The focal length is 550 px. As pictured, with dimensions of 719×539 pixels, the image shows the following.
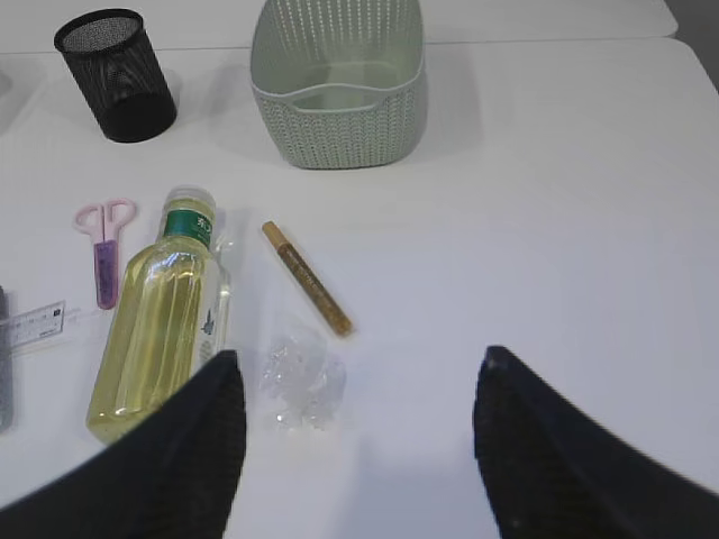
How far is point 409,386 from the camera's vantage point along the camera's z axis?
1.224 feet

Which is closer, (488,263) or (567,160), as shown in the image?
(488,263)

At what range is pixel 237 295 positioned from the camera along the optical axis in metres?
0.434

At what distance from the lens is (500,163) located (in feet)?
1.664

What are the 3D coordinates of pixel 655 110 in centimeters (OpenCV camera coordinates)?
(28.3, -13.3, 53.6)

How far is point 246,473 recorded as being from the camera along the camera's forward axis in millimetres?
344

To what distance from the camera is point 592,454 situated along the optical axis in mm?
78

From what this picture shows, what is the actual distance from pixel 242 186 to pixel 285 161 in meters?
0.050

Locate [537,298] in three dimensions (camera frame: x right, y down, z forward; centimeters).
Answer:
(13.0, 3.7, 41.0)

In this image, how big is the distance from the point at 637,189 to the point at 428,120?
20.3 centimetres

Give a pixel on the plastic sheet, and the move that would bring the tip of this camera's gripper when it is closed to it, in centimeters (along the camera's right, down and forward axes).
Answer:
(301,384), offset (-4.0, 6.8, 25.8)

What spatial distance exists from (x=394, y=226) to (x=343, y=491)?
21.7cm

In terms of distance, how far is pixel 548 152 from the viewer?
512 mm

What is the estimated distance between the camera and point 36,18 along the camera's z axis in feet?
2.506

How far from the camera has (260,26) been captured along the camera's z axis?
0.530 metres

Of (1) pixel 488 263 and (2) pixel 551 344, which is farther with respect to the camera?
(1) pixel 488 263

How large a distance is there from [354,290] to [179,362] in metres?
0.143

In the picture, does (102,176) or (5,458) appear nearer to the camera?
(5,458)
